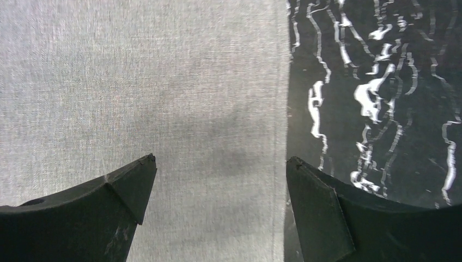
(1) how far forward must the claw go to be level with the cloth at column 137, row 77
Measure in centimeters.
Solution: about 8.6 cm
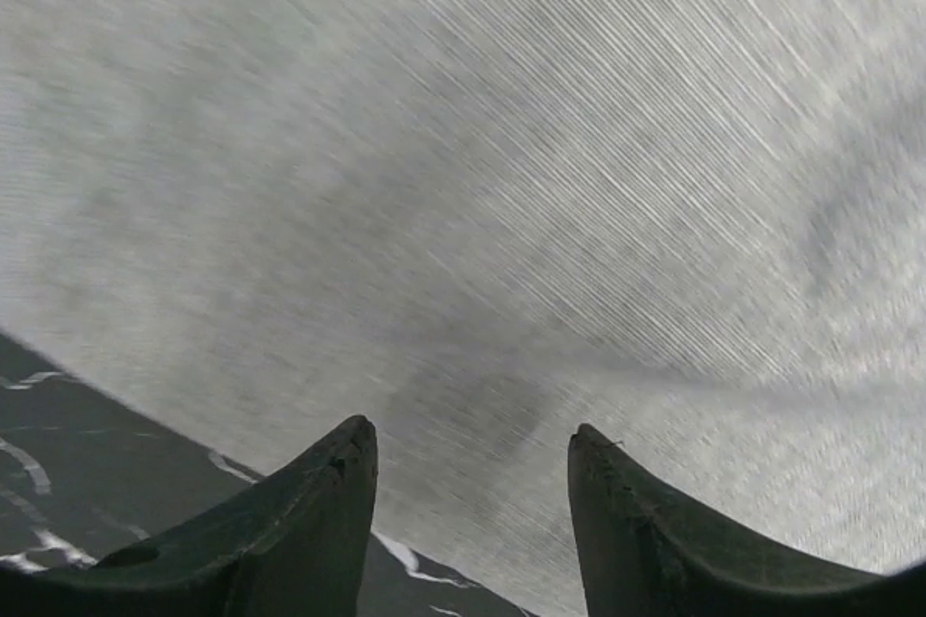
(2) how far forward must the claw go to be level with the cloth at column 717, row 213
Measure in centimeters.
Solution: about 3.1 cm
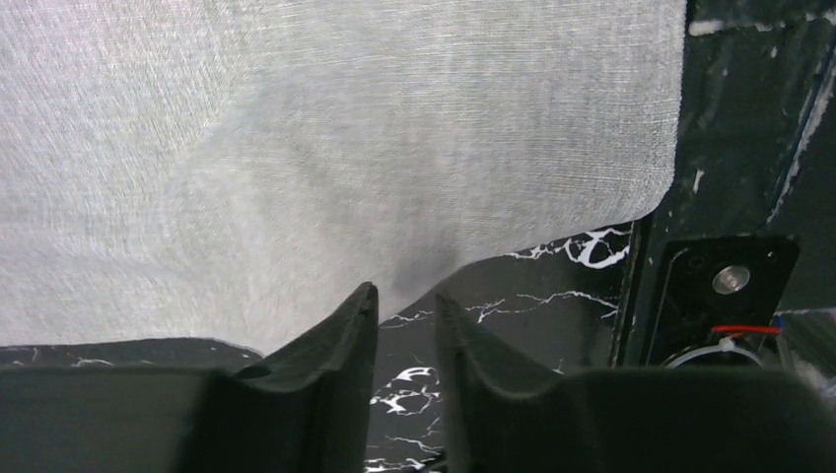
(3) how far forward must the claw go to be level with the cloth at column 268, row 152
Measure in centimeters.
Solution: about 9.5 cm
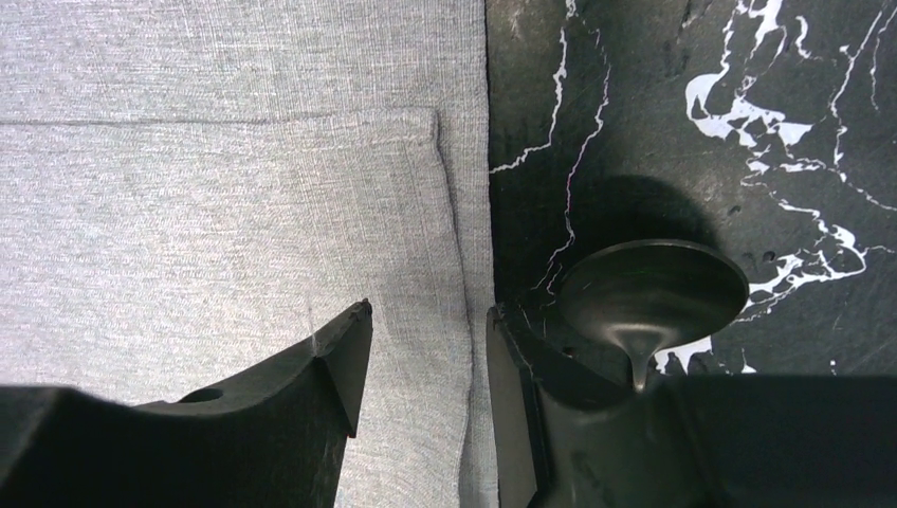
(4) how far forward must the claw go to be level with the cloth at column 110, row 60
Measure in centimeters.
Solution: about 7.0 cm
